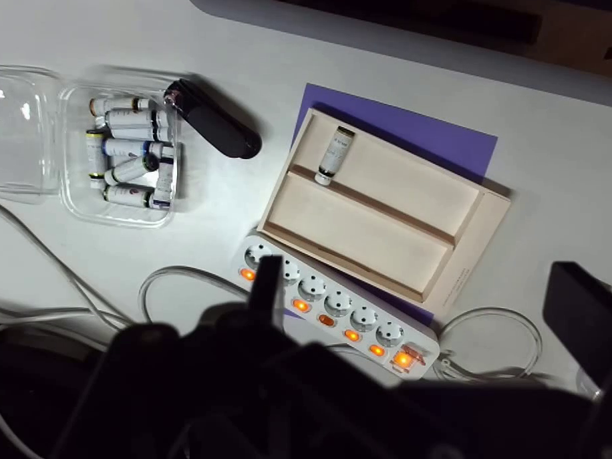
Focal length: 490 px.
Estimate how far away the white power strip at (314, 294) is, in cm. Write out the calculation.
Real span ≈ 31.0 cm
Edges: (238, 250), (433, 362)
Apparent span = √((433 − 238)² + (362 − 250)²) = 225 px
Distance = focal length × real span / apparent span = 490 × 31.0 / 225 = 67.5 cm
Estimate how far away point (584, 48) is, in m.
0.76
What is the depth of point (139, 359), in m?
0.10
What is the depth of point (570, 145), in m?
0.63
